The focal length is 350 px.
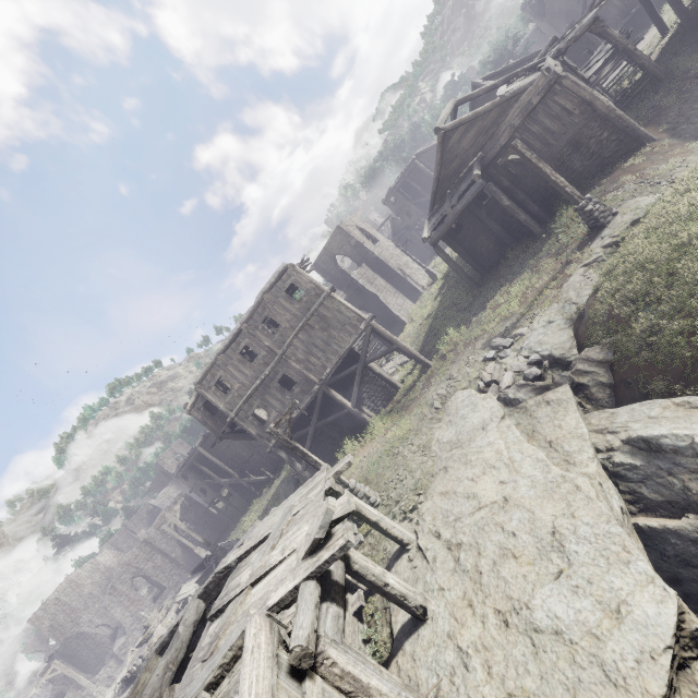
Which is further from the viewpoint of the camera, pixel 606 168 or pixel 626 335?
pixel 606 168

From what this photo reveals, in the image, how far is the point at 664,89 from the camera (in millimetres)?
17562

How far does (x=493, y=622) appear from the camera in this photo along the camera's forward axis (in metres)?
5.88

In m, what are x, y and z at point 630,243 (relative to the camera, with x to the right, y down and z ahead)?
(8.51, -3.18, 10.54)

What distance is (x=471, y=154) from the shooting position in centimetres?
1980

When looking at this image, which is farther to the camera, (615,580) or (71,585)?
(71,585)

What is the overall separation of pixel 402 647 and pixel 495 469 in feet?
14.3

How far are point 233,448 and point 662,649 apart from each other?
4208 cm

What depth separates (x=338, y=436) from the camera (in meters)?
22.4

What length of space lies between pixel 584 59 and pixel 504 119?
27378mm

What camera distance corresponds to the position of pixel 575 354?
1126 cm

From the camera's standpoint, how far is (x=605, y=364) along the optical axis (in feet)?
32.0

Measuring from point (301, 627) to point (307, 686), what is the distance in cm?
55

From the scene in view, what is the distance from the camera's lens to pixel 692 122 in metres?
15.7

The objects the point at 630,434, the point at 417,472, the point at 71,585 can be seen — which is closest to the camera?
the point at 630,434

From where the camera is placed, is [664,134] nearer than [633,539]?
No

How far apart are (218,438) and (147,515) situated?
59.9 meters

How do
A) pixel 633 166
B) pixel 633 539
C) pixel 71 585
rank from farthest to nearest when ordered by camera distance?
pixel 71 585 > pixel 633 166 > pixel 633 539

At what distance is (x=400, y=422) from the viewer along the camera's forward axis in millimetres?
18094

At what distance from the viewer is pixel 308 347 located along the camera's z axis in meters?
20.1

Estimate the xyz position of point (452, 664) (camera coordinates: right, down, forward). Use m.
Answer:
(1.70, 5.21, 5.75)

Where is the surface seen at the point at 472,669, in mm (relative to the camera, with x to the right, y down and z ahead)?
(1936, 5005, 5457)

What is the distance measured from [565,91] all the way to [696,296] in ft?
47.1
